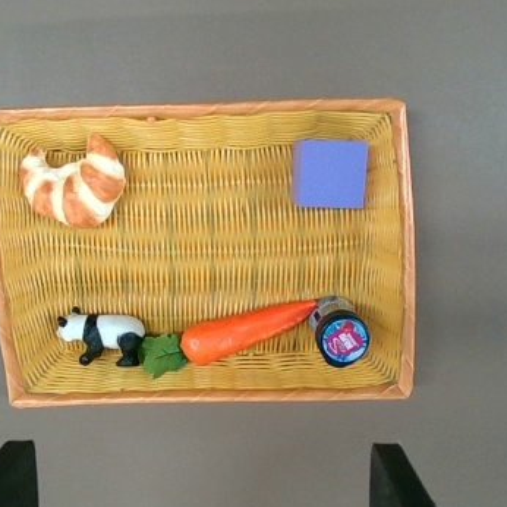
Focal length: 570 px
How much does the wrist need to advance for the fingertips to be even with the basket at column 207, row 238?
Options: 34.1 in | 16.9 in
16.9 in
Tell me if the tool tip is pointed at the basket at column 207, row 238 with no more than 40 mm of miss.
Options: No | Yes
No
